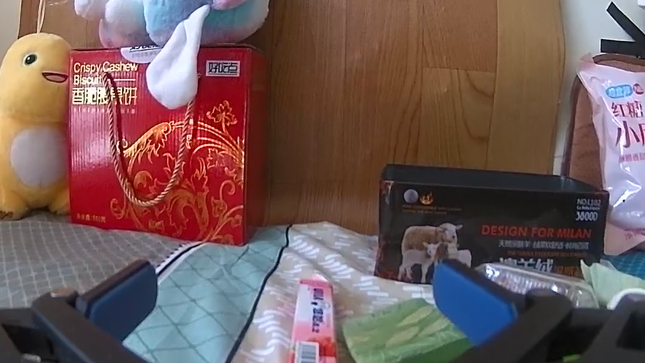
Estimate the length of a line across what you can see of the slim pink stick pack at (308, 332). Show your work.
Actual size ≈ 2.3 cm
Endpoints: (291, 332), (335, 332)
Size in pixels = 335 - 291 = 44 px
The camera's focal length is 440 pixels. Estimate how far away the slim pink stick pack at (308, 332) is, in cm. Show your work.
Distance from the camera = focal length * actual size / size in pixels = 440 * 2.3 / 44 = 23.0 cm
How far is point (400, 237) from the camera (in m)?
0.337
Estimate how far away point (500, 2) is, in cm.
44.4
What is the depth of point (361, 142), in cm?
50.3
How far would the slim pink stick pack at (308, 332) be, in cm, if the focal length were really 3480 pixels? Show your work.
Distance from the camera = focal length * actual size / size in pixels = 3480 * 2.3 / 44 = 181.9 cm
